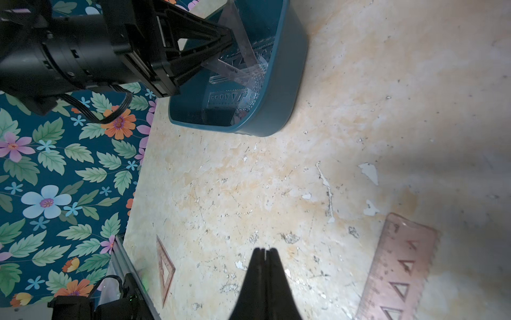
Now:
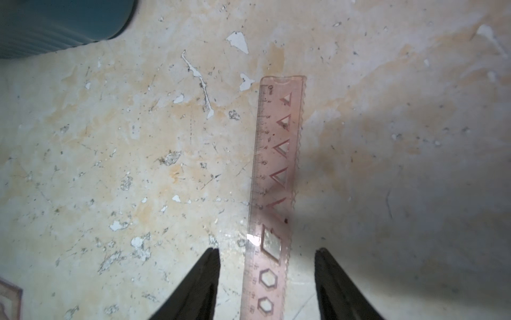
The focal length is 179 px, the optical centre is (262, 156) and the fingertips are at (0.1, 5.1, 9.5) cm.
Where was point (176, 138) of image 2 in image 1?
[298, 225]
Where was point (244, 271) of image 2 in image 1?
out of view
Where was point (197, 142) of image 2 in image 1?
[315, 237]
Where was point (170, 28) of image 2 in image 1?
[311, 141]
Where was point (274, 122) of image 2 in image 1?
[395, 259]
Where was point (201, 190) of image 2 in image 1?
[309, 279]
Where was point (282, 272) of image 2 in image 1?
out of view
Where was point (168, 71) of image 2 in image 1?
[303, 172]
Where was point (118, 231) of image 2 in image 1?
[240, 270]
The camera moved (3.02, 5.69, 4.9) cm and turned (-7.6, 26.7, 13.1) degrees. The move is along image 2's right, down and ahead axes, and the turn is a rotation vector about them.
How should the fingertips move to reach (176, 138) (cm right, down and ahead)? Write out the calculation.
Match in image 1: (298, 225)
Lens distortion: small, but non-square pixels can throw off triangulation
Depth ≈ 15.0 cm
Right of the camera = (x - centre x) × depth / focal length = (176 - 262) × 15.0 / 179 = -7.2 cm
Down from the camera = (y - centre y) × depth / focal length = (138 - 156) × 15.0 / 179 = -1.5 cm
From the fingertips = (right, down, depth) - fingertips = (-7.2, -1.5, 15.0) - (0.1, 5.1, 9.5) = (-7.3, -6.6, 5.5) cm
If I closed now, would that point be between the fingertips? no
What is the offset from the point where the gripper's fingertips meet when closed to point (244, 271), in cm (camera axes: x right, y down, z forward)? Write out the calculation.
Match in image 1: out of view, so can't triangulate
Depth ≈ 13.6 cm
Right of the camera ≈ -1.4 cm
Down from the camera ≈ 8.2 cm
From the fingertips = (right, down, depth) - fingertips = (-1.4, 8.2, 13.6) - (0.1, 5.1, 9.5) = (-1.5, 3.1, 4.1) cm
If I closed now, would that point be between the fingertips? no
